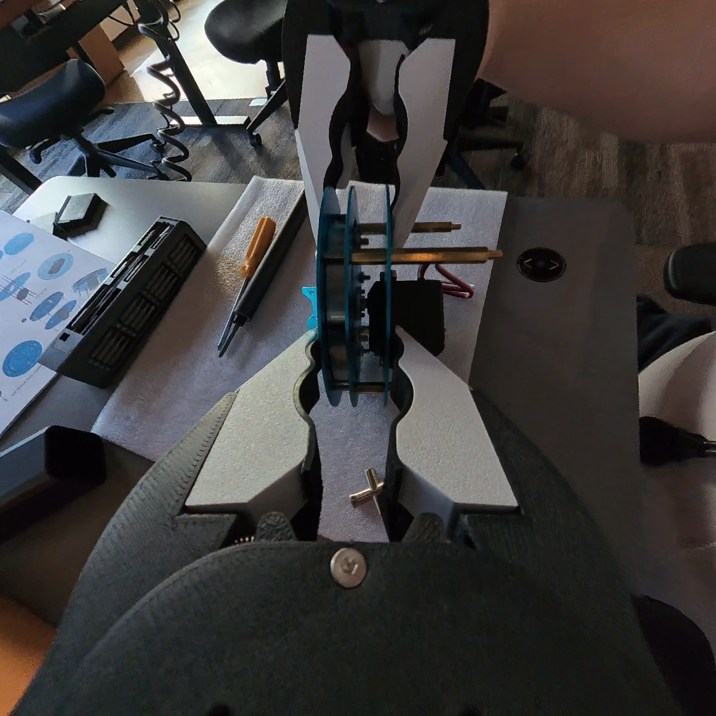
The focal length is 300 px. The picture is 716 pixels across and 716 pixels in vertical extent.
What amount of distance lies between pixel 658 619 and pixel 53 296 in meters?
0.542

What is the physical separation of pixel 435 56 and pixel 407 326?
125mm

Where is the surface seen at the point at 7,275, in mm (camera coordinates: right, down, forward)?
(-410, -96, 352)

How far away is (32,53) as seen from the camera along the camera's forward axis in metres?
0.892

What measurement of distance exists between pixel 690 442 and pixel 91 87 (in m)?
2.149

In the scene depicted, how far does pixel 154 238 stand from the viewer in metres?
0.288

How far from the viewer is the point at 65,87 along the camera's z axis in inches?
50.08

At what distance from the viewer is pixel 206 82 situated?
6.947 feet

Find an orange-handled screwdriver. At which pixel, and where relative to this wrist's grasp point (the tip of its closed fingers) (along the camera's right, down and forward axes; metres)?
(254, 251), offset (-0.097, -0.085, 0.129)

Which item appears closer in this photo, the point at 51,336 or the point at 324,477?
the point at 324,477

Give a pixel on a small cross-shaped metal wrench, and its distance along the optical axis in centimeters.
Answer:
[368, 492], 18.5 centimeters

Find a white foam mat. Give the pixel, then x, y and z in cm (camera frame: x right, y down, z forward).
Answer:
[186,368], at (-14.8, 0.9, 25.9)

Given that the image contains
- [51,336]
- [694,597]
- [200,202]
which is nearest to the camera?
[694,597]

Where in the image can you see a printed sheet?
(27, 294)

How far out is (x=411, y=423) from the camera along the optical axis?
0.082 metres

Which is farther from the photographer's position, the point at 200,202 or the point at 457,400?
the point at 200,202

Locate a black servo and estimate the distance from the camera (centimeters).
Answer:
(410, 310), 15.8 centimeters

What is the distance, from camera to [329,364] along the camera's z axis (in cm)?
13.2

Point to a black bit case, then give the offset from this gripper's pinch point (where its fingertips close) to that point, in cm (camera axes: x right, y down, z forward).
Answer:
(123, 306), offset (-20.5, -3.1, 11.1)

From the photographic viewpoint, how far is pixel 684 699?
124 mm

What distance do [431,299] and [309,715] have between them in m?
0.150

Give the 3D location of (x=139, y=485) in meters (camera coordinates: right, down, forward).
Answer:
(-0.049, 0.029, 0.067)

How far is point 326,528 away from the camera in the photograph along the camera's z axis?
0.188 meters
